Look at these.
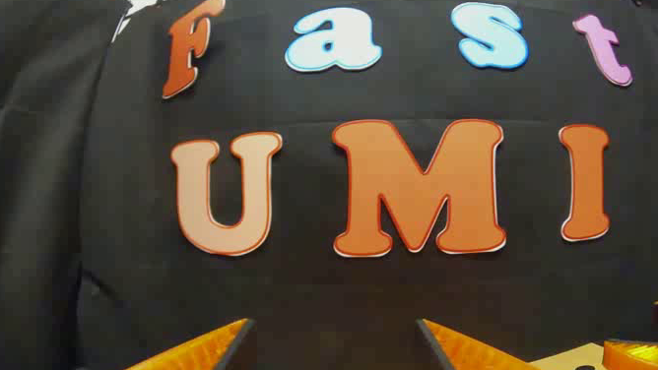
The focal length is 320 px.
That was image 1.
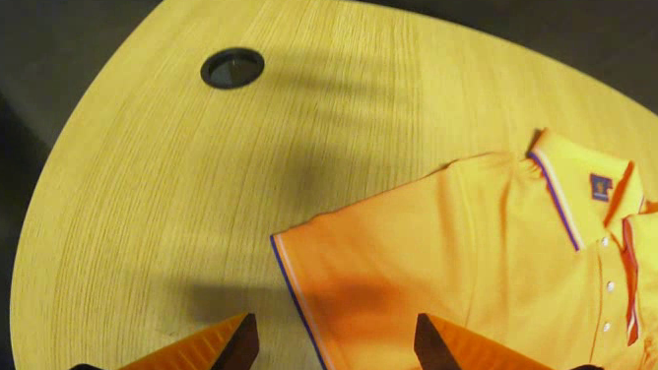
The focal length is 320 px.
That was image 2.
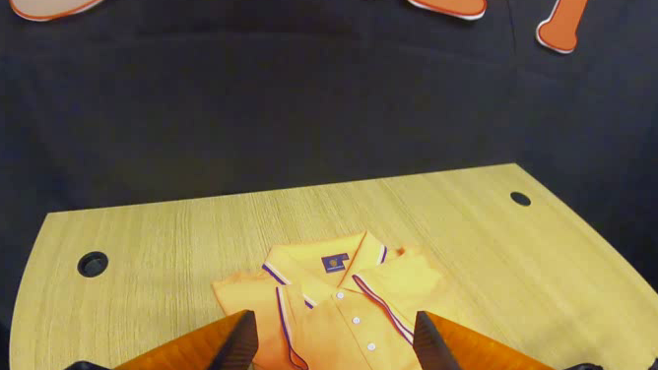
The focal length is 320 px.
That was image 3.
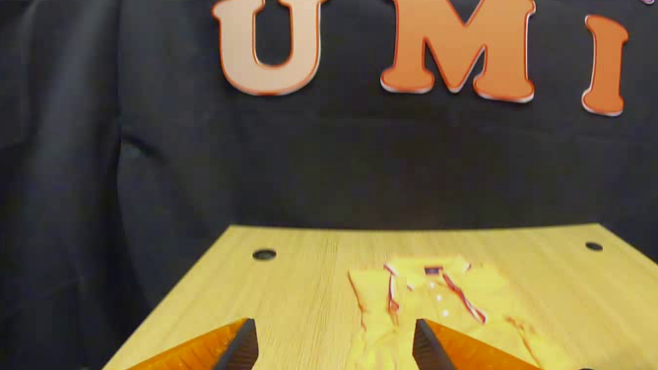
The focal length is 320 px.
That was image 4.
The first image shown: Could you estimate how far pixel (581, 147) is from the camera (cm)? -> 51.6 centimetres
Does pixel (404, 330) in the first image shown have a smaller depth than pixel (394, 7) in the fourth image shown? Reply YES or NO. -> NO
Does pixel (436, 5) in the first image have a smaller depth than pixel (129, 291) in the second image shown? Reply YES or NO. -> NO
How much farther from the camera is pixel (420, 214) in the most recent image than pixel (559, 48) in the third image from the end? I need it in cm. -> 42.8 centimetres
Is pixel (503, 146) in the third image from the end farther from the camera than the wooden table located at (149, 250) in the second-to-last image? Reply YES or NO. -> NO
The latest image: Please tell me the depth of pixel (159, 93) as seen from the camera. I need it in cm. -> 67.5 centimetres
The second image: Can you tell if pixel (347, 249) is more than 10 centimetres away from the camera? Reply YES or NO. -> YES
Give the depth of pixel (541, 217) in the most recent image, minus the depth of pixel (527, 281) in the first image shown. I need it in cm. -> 9.7 centimetres
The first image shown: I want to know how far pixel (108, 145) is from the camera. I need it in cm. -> 74.2 centimetres
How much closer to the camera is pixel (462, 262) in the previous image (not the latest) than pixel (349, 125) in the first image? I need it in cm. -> 18.5 centimetres
